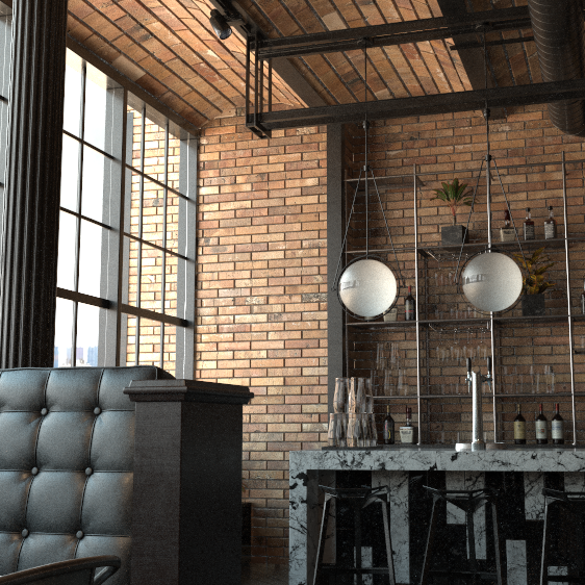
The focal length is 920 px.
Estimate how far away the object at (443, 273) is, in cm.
727.5
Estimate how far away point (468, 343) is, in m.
6.93
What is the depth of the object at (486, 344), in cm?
710.5
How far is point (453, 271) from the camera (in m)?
7.04
